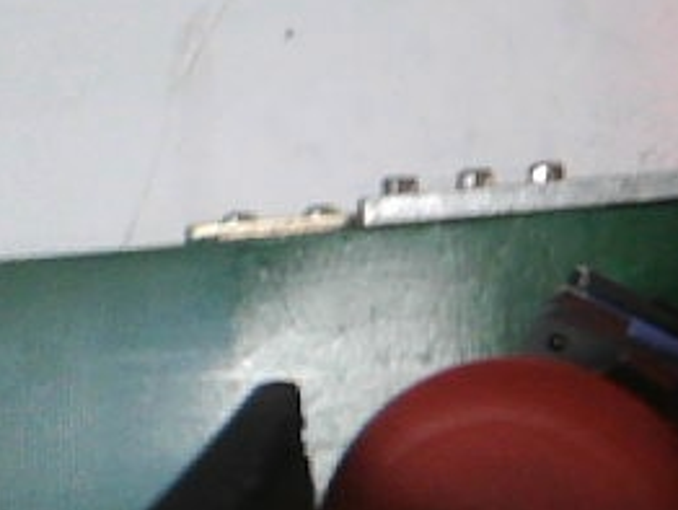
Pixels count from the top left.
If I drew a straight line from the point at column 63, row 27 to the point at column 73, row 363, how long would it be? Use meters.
0.112 meters.
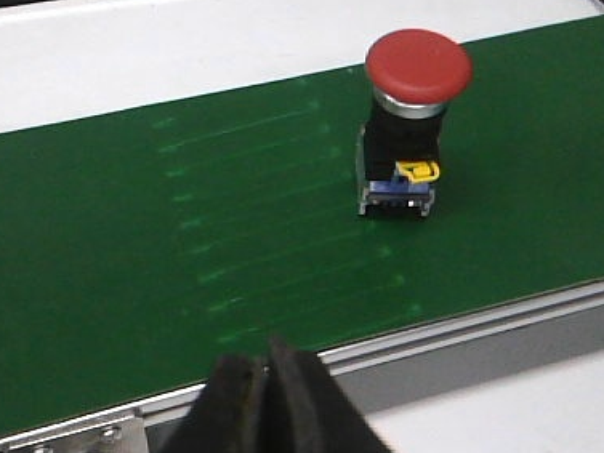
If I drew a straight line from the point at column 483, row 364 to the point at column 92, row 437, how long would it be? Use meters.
0.189 meters.
